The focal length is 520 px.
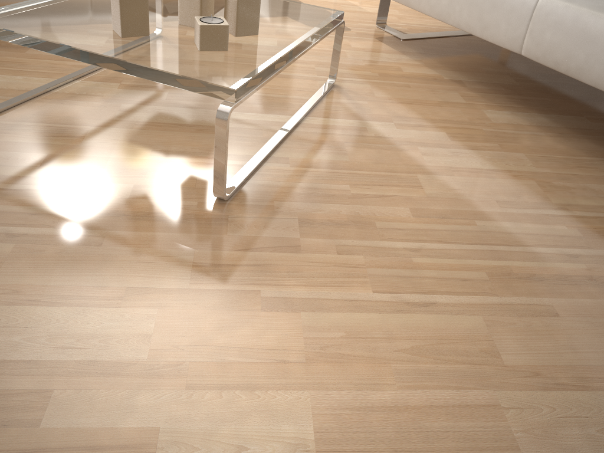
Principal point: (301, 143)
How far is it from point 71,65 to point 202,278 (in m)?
1.04

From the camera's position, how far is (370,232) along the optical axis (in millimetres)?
1050

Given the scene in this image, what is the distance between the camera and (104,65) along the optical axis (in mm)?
1070

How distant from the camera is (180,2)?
1.26 meters

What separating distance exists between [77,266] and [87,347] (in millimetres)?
174

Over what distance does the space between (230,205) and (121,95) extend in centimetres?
60

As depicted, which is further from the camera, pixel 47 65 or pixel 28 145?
pixel 47 65

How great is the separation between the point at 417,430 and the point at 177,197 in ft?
2.06

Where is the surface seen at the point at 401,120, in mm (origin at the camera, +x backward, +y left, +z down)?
(-1541, -298, -71)

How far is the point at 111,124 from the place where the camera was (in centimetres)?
132

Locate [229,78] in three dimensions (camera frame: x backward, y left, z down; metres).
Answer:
(-1.03, 0.14, -0.13)

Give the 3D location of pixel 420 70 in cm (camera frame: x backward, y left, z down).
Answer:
(-195, -45, -28)

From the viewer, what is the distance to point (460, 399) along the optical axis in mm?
738

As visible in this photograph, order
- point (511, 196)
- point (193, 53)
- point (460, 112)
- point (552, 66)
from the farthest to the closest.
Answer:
point (460, 112)
point (552, 66)
point (511, 196)
point (193, 53)

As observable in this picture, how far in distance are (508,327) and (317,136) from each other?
2.26ft

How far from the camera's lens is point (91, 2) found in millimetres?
1373

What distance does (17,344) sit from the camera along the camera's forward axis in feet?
2.41

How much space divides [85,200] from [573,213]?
1.08m

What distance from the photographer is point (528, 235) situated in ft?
3.62

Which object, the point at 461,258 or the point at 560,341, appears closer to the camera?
the point at 560,341

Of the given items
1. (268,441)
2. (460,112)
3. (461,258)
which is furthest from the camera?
(460,112)

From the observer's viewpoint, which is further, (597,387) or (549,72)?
(549,72)

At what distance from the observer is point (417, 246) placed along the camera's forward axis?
103cm
